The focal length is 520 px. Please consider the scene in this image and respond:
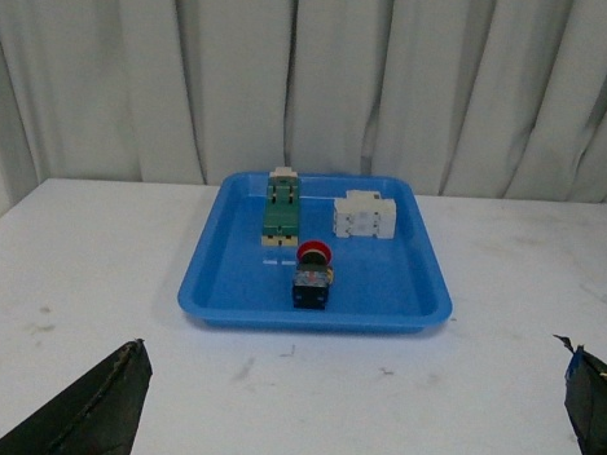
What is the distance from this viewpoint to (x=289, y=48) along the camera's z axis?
0.63 metres

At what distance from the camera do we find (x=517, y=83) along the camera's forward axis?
648 mm

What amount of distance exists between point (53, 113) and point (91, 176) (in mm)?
102

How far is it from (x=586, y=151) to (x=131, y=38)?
608 mm

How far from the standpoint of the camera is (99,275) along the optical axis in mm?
562

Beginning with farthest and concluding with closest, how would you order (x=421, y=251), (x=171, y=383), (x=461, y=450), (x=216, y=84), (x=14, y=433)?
(x=216, y=84), (x=421, y=251), (x=171, y=383), (x=461, y=450), (x=14, y=433)

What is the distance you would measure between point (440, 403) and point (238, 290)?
232mm

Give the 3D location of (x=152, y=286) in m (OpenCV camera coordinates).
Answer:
(-0.161, 0.063, 0.547)

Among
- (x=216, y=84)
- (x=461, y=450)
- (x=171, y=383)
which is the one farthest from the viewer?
(x=216, y=84)

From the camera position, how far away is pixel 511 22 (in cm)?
60.6

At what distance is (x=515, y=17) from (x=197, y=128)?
0.42 m

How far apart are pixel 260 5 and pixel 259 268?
11.94 inches

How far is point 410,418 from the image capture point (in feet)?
1.33

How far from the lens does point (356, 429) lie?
394 mm

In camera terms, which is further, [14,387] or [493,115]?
[493,115]

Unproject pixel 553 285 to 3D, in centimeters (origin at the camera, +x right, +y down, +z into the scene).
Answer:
(27.8, 6.4, 57.1)

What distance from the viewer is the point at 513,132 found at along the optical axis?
2.249ft

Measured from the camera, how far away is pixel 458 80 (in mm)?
655

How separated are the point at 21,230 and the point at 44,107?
0.576 feet

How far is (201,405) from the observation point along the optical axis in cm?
41.0

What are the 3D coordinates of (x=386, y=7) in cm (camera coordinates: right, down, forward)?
(9.7, -25.8, 60.6)

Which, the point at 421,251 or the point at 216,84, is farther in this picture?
the point at 216,84

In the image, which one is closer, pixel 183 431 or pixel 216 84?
pixel 183 431
